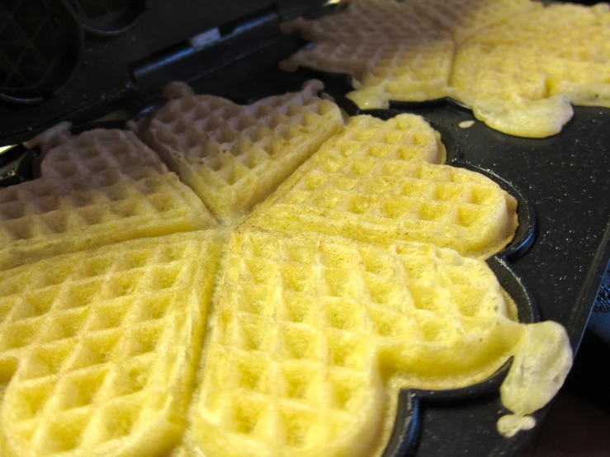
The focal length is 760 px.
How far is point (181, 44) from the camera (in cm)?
32.8
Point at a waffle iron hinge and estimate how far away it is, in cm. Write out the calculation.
Position in the image: (207, 51)
Opposite edges: (133, 81), (280, 18)
Size in the image = √((280 - 133)² + (81 - 18)²) = 160 px
Physical size ≈ 7.0 cm
Depth = focal length · physical size / size in the image = 760 · 7.0 / 160 = 33.2 cm
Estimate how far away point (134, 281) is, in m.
0.24
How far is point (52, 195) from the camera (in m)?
0.27
